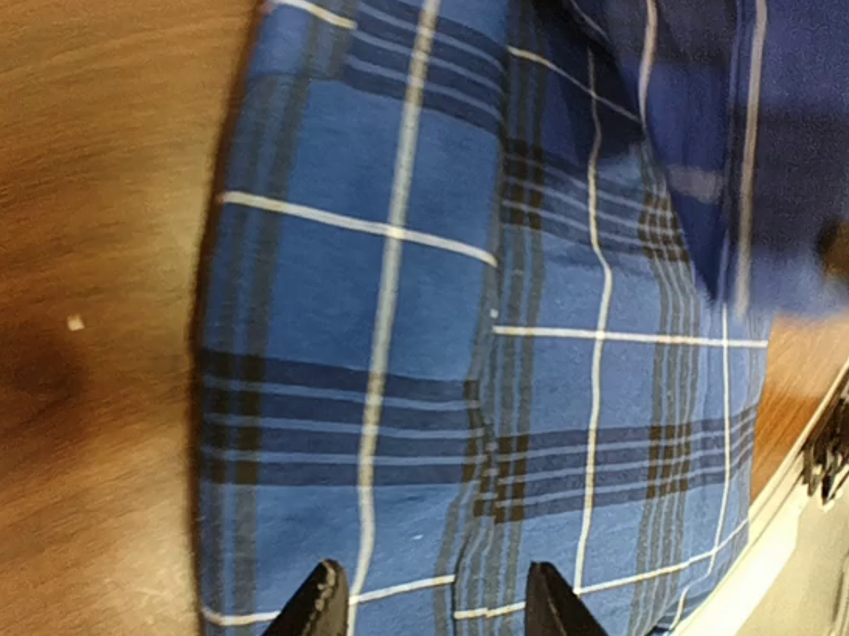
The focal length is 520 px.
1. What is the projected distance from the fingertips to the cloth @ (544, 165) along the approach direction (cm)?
16.4 centimetres
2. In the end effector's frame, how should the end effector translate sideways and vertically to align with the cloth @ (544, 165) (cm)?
Right by 4.7 centimetres, then up by 5.7 centimetres
